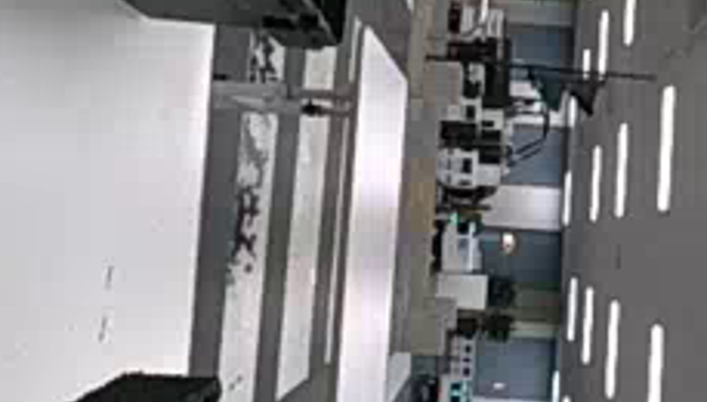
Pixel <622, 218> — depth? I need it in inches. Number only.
332.1
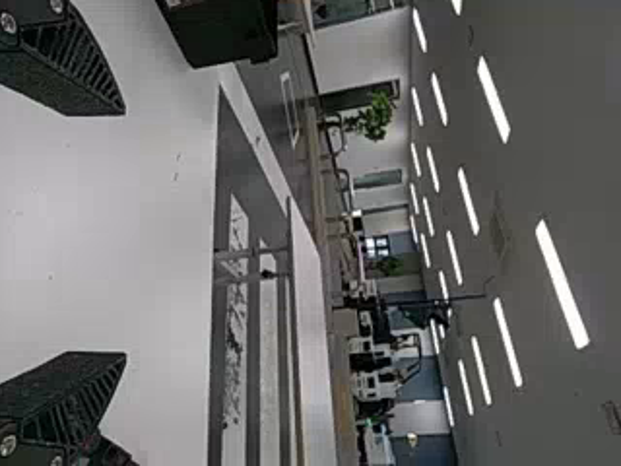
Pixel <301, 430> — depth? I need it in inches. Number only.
45.0
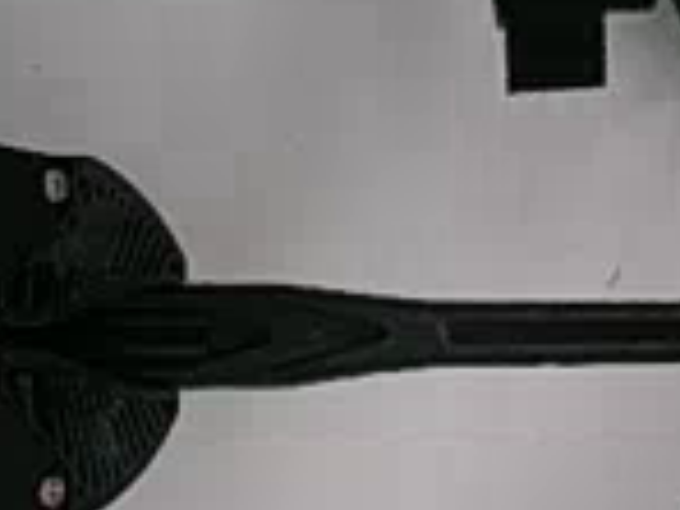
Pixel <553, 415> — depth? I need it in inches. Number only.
19.9
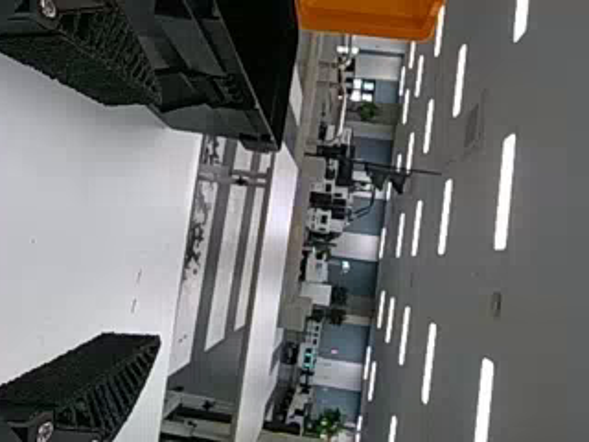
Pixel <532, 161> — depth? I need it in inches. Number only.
147.8
